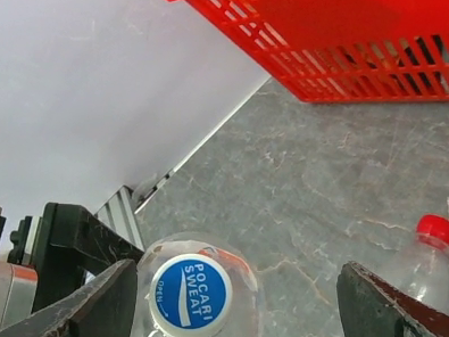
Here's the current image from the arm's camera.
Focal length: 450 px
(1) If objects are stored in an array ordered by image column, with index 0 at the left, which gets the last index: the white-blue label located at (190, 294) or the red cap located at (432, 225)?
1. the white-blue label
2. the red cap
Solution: 2. the red cap
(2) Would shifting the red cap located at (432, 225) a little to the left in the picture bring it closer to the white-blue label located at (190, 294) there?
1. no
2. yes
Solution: 2. yes
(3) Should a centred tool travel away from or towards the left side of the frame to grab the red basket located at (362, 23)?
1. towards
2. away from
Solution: 2. away from
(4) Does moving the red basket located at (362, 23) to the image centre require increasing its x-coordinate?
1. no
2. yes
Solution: 1. no
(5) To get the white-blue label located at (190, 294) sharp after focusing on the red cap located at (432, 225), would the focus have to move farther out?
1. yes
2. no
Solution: 2. no
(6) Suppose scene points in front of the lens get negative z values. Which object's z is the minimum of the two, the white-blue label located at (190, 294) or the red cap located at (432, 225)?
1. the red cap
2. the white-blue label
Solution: 1. the red cap
